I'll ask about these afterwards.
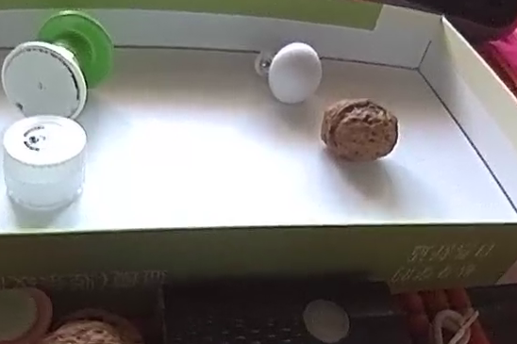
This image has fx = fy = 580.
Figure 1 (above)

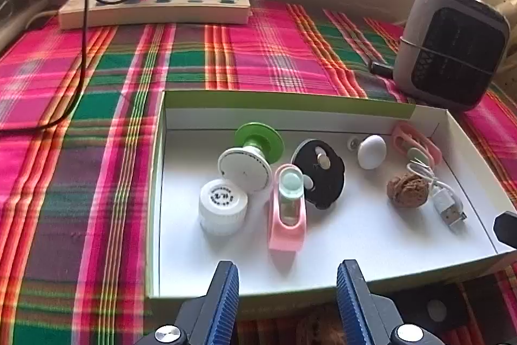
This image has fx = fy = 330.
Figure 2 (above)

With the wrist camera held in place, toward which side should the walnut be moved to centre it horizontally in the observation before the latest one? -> left
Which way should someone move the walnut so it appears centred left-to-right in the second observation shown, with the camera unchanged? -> left
